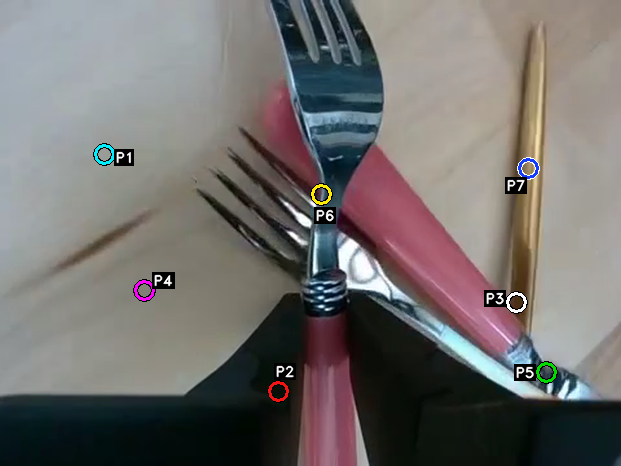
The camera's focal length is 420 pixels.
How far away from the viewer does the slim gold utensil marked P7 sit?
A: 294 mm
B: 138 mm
B

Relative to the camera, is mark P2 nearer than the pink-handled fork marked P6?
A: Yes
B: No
A

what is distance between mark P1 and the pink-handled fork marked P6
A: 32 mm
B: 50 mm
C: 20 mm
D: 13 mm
B

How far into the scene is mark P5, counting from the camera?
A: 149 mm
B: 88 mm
A

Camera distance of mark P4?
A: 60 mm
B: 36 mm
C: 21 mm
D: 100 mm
D

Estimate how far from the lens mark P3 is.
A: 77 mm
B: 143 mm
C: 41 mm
B

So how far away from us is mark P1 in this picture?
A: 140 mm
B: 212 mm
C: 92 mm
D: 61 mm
C

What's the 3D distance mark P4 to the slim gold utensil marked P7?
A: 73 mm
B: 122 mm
B

